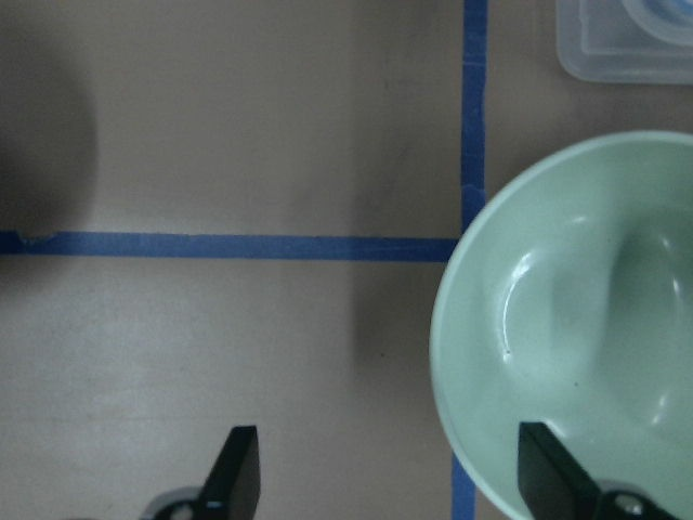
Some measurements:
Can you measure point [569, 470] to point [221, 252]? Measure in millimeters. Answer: 151 millimeters
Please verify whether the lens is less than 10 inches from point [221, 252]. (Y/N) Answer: Y
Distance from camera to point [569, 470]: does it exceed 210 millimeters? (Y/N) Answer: N
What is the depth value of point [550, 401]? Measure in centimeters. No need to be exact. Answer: 21 centimeters
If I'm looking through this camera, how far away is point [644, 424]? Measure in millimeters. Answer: 199 millimeters
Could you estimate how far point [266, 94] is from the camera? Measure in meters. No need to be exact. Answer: 0.21 meters
